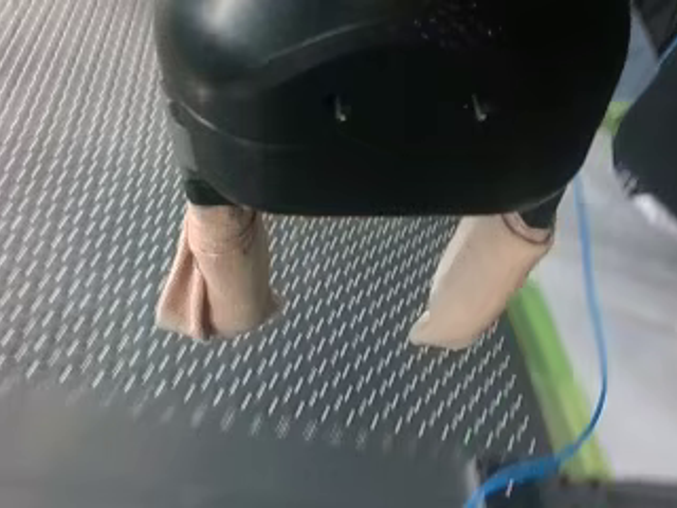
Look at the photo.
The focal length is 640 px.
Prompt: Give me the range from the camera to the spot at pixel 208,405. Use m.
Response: Around 0.428 m.

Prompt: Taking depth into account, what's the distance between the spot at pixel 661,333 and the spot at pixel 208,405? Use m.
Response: The distance is about 0.508 m.

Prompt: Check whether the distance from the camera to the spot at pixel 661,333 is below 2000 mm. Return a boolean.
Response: True

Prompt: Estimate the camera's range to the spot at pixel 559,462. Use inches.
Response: Depth: 20.2 in.

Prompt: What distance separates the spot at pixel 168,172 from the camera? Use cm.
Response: It's 56.9 cm away.

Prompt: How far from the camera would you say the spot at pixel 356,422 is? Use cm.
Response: I'd estimate 46.4 cm.

